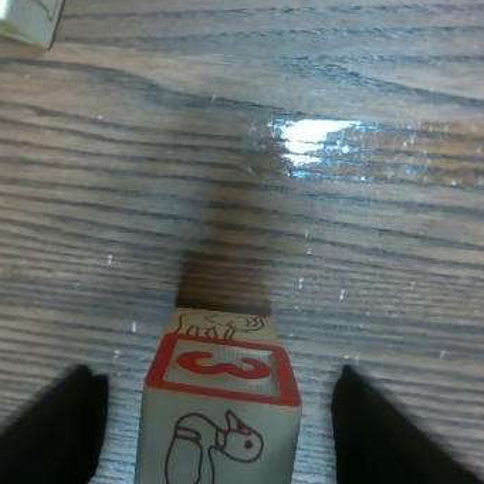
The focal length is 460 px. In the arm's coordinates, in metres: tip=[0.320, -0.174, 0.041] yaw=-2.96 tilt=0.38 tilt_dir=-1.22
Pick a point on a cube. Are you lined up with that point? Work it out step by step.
Cube: pixel (222, 405)
Going straight down, the gripper lands at: (198, 392)
Offset right in the picture ≈ 0.004 m
Offset up in the picture ≈ 0.002 m
Picture right, in the arm's axes = (cos(yaw), sin(yaw)) = (cos(-2.96), sin(-2.96)) = (-0.984, -0.181)
Picture up, in the arm's axes = (-sin(yaw), cos(yaw)) = (0.181, -0.984)
Move = offset right × picture right + offset up × picture up = 0.004 × (-0.984, -0.181) + 0.002 × (0.181, -0.984) = (-0.004, -0.003) m
New position = tip + move = (0.320, -0.174) + (-0.004, -0.003) = (0.316, -0.177) m
Length of the move = √((-0.004)² + (-0.003)²) = 0.005 m
Lined up (within 0.02 m)? 0.005 < 0.02, so yes
